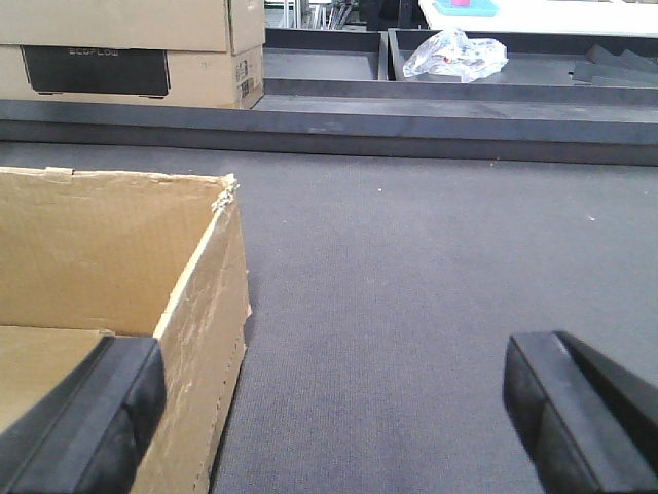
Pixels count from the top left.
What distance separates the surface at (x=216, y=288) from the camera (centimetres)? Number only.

35

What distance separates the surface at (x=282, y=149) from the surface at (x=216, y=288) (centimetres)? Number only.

63

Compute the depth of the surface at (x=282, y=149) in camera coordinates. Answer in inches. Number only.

38

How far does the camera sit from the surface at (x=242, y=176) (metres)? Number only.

0.86

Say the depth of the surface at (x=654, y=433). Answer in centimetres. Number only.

7

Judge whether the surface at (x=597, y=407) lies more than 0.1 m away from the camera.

No

